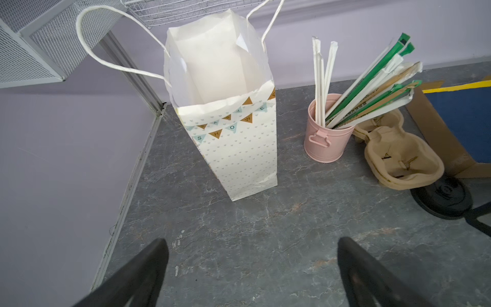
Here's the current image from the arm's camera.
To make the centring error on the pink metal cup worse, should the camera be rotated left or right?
left
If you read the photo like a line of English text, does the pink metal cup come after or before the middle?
after
